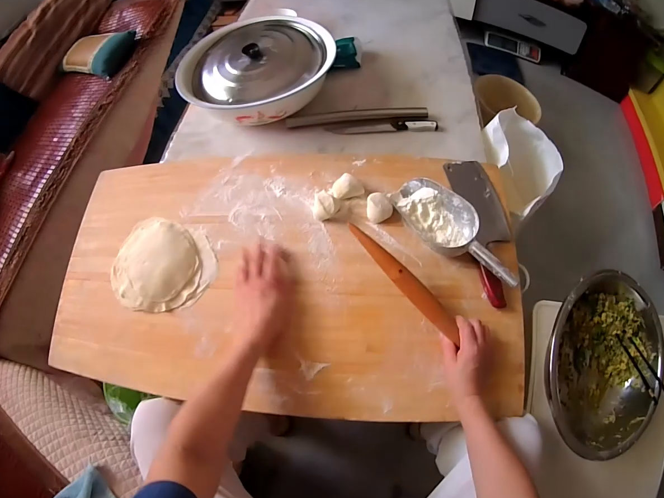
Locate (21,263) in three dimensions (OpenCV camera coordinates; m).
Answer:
(-0.912, 0.024, 0.710)

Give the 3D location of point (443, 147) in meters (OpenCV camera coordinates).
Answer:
(0.245, -0.221, 0.700)

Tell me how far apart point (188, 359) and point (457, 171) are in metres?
0.62

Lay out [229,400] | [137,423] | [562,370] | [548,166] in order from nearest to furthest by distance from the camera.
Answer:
[229,400]
[137,423]
[562,370]
[548,166]

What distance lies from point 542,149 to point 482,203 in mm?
314

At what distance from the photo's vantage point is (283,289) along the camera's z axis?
561mm

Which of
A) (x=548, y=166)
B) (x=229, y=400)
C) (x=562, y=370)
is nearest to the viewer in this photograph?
(x=229, y=400)

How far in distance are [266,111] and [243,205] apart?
20.8 cm

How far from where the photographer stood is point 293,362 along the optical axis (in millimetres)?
525

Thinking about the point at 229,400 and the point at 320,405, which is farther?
the point at 320,405

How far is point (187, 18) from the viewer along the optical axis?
1135 mm

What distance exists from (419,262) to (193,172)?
507mm

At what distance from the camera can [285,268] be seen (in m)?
0.59

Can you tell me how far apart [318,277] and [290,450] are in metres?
0.61

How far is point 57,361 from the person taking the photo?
51.8 cm

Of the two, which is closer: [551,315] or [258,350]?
[258,350]

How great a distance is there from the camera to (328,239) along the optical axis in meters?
0.62

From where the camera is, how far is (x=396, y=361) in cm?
52.6

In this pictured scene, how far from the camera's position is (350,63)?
31.76 inches

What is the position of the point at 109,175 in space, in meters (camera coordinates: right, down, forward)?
(-0.548, -0.194, 0.718)

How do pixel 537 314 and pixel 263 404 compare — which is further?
pixel 537 314

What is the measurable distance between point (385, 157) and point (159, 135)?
972 mm

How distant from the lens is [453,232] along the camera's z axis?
596 millimetres
